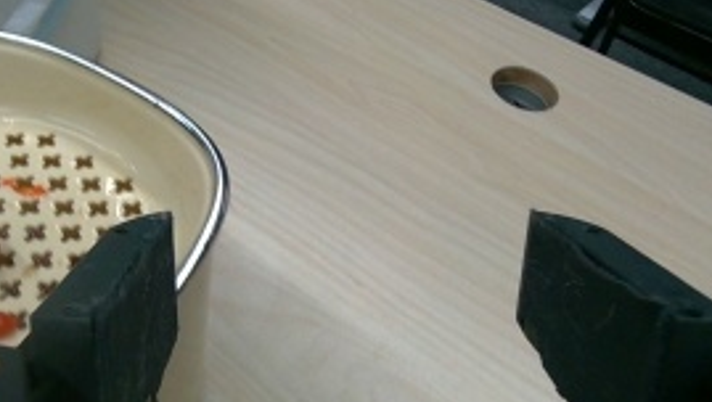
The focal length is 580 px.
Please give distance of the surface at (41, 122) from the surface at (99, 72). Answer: 3 cm
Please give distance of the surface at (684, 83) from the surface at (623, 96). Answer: 138 cm
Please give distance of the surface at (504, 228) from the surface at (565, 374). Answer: 26 cm
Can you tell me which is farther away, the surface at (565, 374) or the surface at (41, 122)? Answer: The surface at (41, 122)
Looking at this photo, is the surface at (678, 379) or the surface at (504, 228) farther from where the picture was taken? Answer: The surface at (504, 228)
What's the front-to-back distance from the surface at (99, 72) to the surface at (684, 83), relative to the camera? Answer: 144 cm
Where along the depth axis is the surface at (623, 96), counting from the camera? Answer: 45 cm
